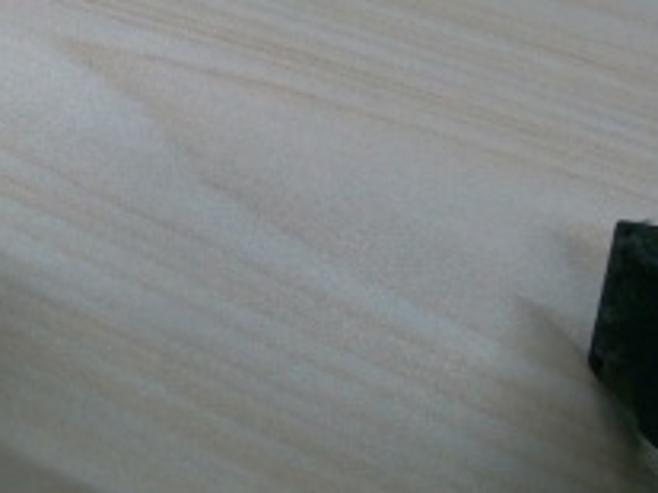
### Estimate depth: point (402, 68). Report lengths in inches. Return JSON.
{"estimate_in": 4.9}

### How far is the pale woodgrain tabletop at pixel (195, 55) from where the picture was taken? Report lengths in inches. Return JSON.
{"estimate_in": 4.6}

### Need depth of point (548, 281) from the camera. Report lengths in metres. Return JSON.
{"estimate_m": 0.111}

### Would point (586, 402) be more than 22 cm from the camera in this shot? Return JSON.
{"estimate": false}

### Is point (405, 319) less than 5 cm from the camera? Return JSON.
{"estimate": false}

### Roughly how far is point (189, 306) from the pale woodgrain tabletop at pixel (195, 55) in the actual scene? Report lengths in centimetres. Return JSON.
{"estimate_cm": 4.6}

